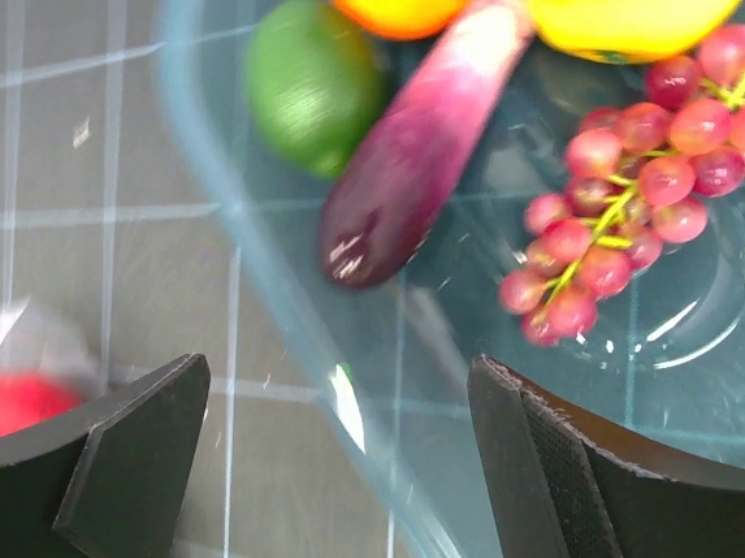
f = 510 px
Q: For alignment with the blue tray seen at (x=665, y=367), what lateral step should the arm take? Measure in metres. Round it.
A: 0.14m to the right
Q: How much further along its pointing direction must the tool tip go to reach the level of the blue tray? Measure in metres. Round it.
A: 0.04m
